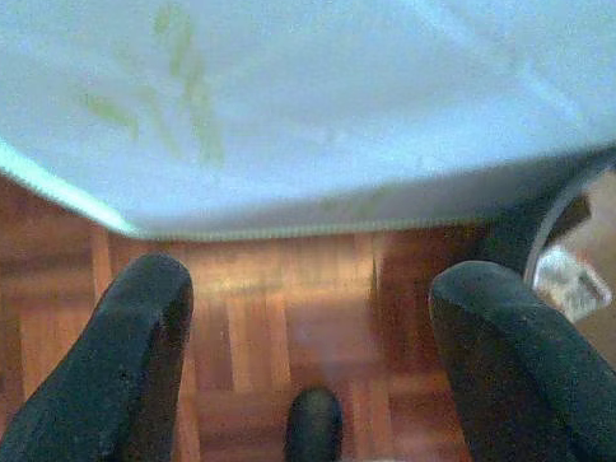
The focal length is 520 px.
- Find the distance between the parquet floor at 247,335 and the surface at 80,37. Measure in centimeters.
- 49.0 centimeters
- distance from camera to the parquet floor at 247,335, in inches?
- 25.5 inches
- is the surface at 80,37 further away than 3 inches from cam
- Yes
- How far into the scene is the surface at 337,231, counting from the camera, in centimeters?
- 67.3 centimeters
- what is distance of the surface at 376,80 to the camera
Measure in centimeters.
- 26.4 centimeters
